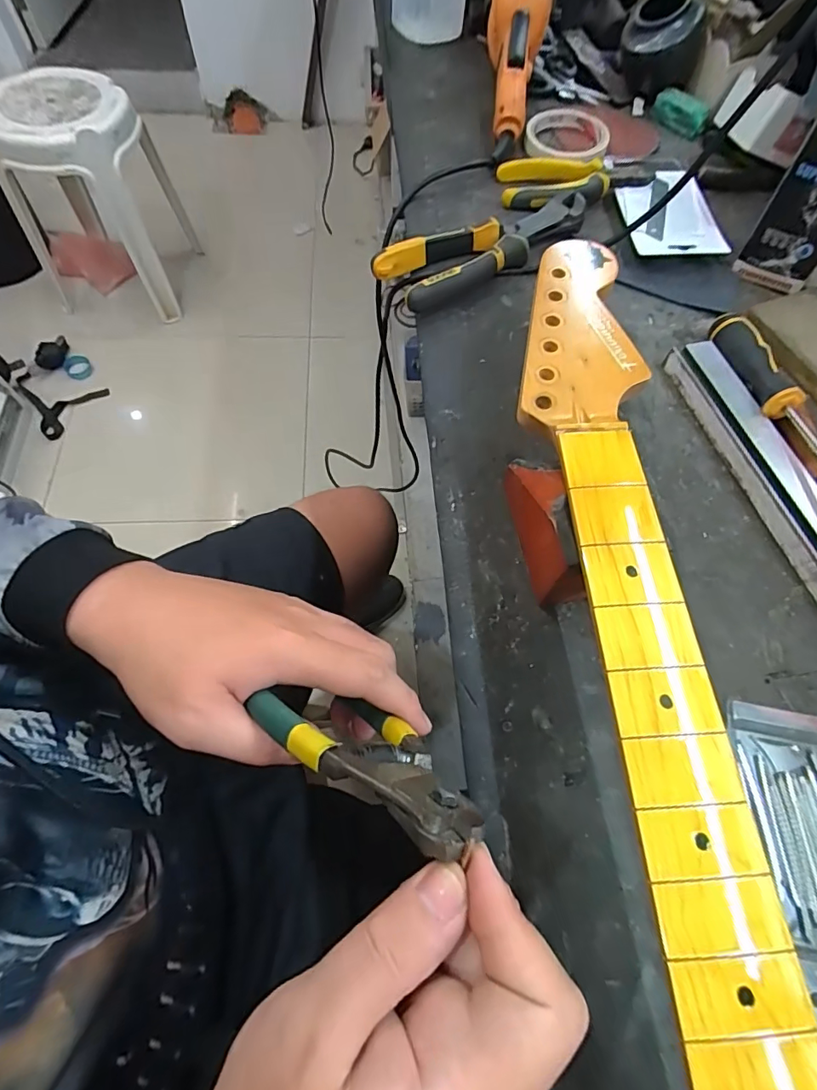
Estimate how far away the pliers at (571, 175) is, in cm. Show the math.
Opposite edges: (495, 176), (654, 176)
True size across the view: about 16.1 cm
Apparent size = 654 - 495 = 159 px
Focal length: about 490 px
Distance from the camera = focal length * true size / apparent size = 490 * 16.1 / 159 = 49.6 cm
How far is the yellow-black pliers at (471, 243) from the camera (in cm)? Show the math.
Opposite edges: (375, 278), (583, 218)
True size across the view: about 19.5 cm
Apparent size = sqrt((583 - 375)^2 + (278 - 218)^2) = 216 px
Distance from the camera = focal length * true size / apparent size = 490 * 19.5 / 216 = 44.2 cm
